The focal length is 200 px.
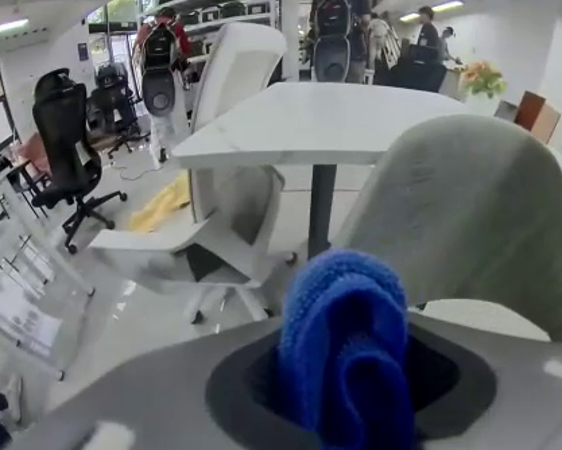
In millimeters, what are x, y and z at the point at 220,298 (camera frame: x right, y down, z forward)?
(-275, 321, 901)

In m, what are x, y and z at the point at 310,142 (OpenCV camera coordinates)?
(0.027, -0.084, 0.195)

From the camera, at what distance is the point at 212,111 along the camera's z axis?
284mm

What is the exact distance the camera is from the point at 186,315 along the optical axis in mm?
812

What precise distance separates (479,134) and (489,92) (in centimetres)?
36.1

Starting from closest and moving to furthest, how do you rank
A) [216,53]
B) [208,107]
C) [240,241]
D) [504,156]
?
[504,156]
[216,53]
[208,107]
[240,241]

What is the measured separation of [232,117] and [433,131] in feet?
0.925

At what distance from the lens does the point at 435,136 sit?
0.418 ft

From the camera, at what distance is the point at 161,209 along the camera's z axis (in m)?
0.669

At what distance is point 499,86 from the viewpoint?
0.725 ft

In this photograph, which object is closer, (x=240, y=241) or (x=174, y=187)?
(x=240, y=241)

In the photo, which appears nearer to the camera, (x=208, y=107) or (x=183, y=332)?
(x=208, y=107)

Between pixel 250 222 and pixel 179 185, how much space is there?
31.7cm

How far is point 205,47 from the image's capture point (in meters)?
2.273

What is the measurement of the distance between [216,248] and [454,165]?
0.432 m

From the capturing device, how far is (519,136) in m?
0.098

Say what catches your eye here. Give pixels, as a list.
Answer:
- cloth (345,356)

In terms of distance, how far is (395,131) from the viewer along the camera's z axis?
214 mm
